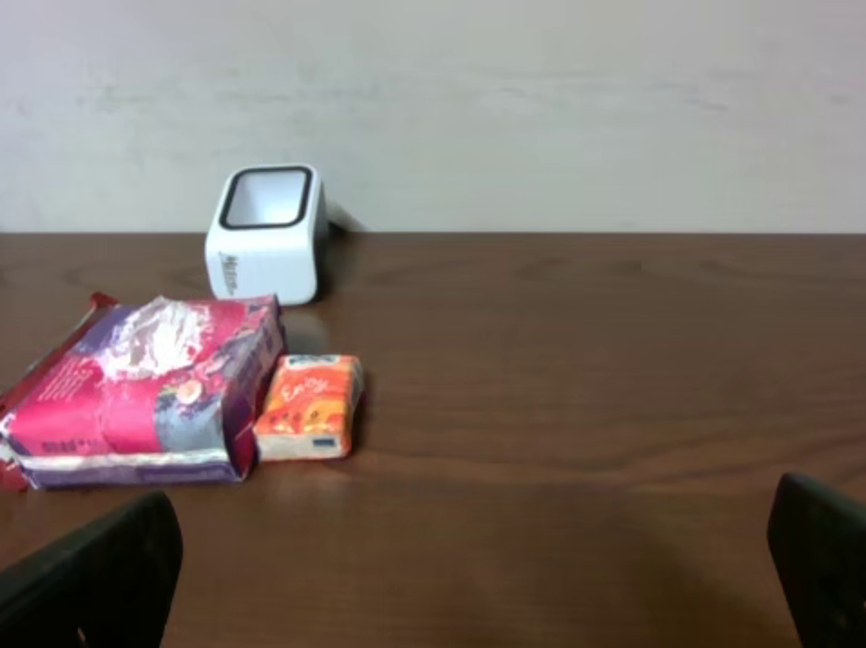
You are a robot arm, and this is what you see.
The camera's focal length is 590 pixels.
**Project the fingertip-to-orange bar wrapper vector onto the approach axis: how long is it? Tell me briefly.**
22.5 cm from the fingertips.

**which way to nudge the arm for the orange bar wrapper, left or right
Tell me briefly.**
Confirmed: left.

